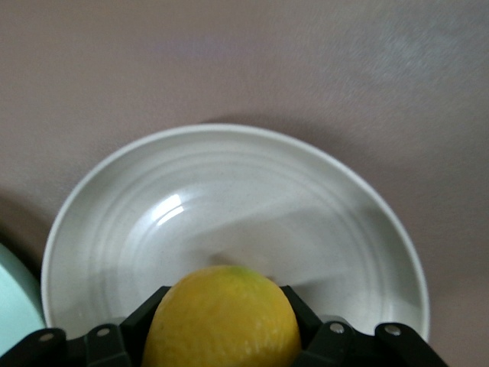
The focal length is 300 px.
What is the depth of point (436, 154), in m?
0.145
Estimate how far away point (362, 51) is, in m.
0.140
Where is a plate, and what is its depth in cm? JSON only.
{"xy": [228, 191], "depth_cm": 15.4}
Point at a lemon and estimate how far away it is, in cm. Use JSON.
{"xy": [222, 317], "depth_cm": 10.3}
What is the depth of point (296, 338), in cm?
10.4
